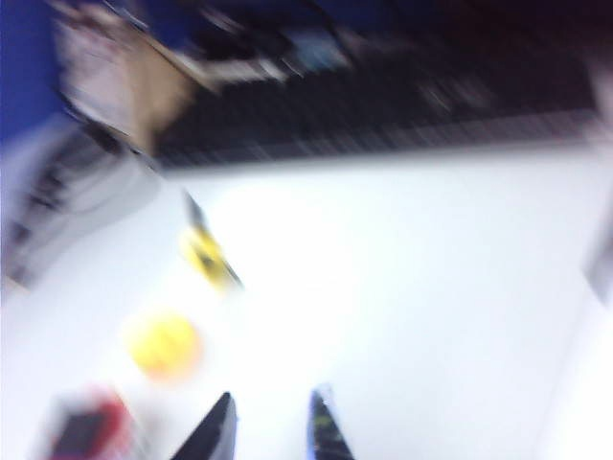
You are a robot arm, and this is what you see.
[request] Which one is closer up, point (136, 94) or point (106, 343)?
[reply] point (106, 343)
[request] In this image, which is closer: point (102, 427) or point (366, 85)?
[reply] point (102, 427)
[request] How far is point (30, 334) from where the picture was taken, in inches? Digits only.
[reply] 15.3
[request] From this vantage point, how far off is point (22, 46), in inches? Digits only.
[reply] 21.9
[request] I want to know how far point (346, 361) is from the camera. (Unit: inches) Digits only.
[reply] 11.4
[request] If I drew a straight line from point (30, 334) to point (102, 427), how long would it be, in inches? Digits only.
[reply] 7.4
